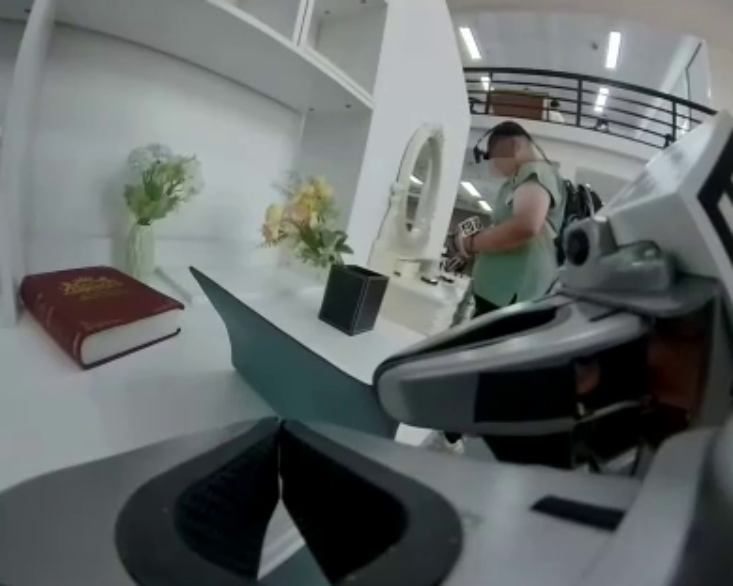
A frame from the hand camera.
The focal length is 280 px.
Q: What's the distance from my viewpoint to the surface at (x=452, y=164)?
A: It's about 83.9 in away.
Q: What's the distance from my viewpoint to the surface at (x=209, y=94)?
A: It's about 20.3 in away.
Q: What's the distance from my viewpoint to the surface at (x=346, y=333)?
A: It's about 21.9 in away.
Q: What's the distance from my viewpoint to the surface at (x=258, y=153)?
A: It's about 27.5 in away.
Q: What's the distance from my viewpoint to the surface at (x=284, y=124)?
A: It's about 29.1 in away.
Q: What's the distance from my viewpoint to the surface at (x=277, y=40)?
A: It's about 14.9 in away.
